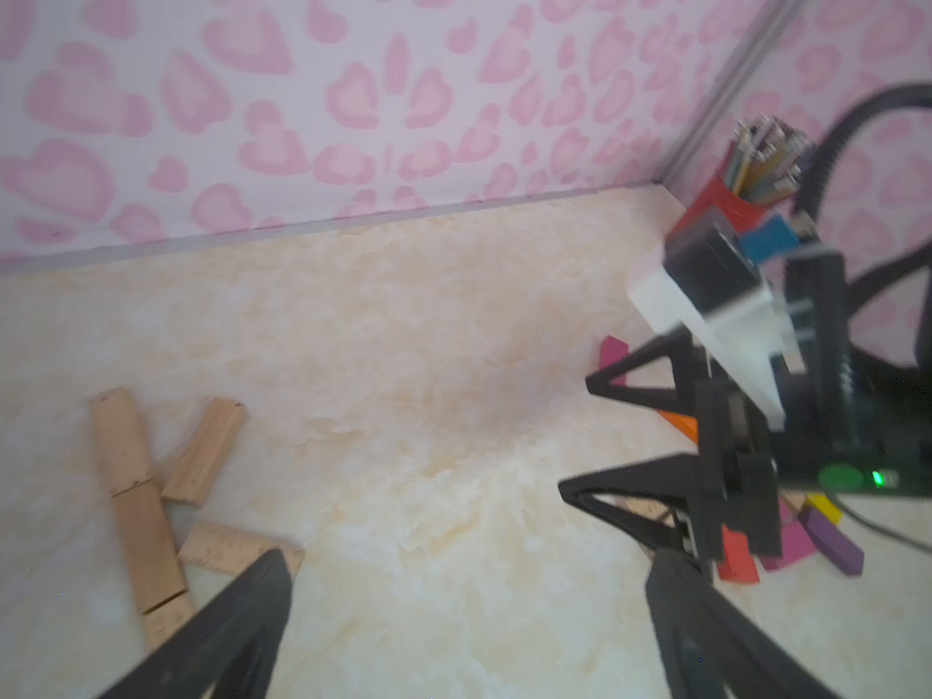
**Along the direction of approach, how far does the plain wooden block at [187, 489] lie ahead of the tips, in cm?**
About 14.4 centimetres

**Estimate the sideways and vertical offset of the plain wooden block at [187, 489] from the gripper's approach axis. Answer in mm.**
201 millimetres left, 123 millimetres down

